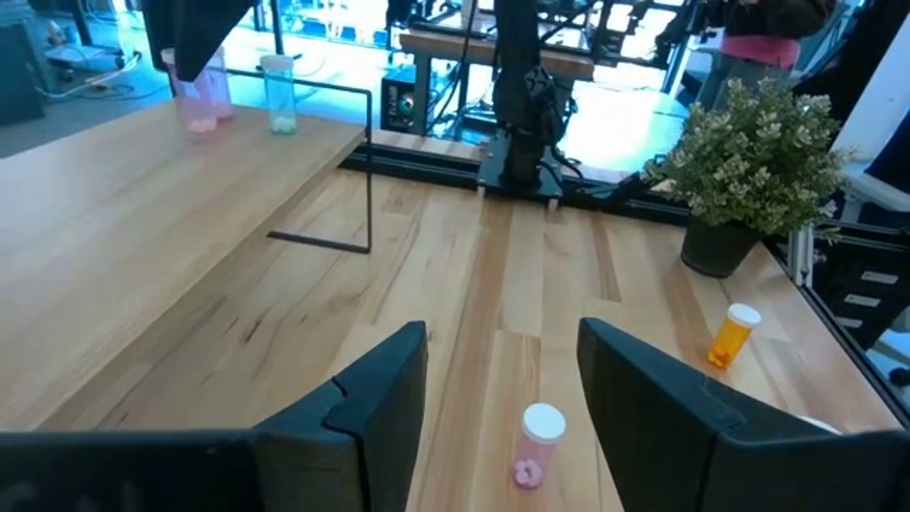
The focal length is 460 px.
Q1. In the image, is the small pink bottle near (x=542, y=418) down or up with respect to the orange bottle near (x=734, y=333)?
A1. down

Q2. On which side of the gripper's jaws does the small pink bottle near (x=542, y=418) appear in the photo, left or right?
A2. right

Q3. Hey, if I nudge the gripper 0.2 metres forward, are the fingertips going to end up short of the small pink bottle near (x=542, y=418)? Write 1 for yes and 0 for no.
A3. 0

Q4. If the orange bottle near (x=734, y=333) stays put, which way does the small pink bottle near (x=542, y=418) go to reach it, right or left?
A4. right

Q5. Does 0.5 metres of forward motion overshoot the orange bottle near (x=734, y=333), in terms of where the gripper's fingertips end up? Write 1 for yes and 0 for no.
A5. 1

